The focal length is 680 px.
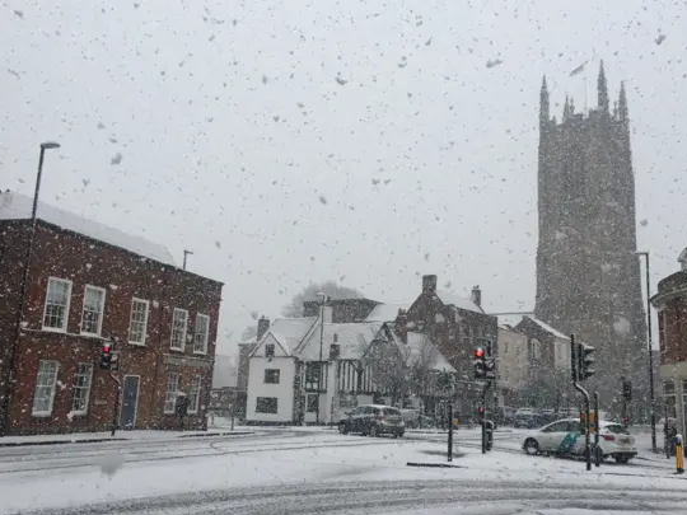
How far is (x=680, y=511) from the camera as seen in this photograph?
37.4ft

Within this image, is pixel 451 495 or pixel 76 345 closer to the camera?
pixel 451 495

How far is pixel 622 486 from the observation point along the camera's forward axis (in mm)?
15367

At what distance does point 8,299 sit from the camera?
26.4 m

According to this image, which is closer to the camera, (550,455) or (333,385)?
(550,455)

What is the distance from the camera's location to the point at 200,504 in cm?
1065

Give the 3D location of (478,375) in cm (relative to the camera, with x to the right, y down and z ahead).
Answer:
(451, 394, 2256)

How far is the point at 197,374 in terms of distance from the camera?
37.5 metres

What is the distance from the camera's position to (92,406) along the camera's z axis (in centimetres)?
2948

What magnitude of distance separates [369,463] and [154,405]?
1816 centimetres

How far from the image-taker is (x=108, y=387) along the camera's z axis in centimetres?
3061

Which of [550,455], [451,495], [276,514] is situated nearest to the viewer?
[276,514]

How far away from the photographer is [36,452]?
1846 cm

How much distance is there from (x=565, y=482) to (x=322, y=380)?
37.2m

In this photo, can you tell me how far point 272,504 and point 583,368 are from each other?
13.3m

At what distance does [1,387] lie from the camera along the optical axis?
84.3ft

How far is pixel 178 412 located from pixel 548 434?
60.3 feet

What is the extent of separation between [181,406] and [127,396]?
2.94m

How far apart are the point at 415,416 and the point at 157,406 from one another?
20.1m

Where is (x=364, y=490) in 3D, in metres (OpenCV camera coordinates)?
(0.40, 4.47, 13.03)

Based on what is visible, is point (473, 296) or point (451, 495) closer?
point (451, 495)

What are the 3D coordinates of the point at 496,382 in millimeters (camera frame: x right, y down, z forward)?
(15233, 12395, 67313)

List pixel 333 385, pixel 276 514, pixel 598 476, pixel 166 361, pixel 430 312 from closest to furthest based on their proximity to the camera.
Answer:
pixel 276 514, pixel 598 476, pixel 166 361, pixel 333 385, pixel 430 312
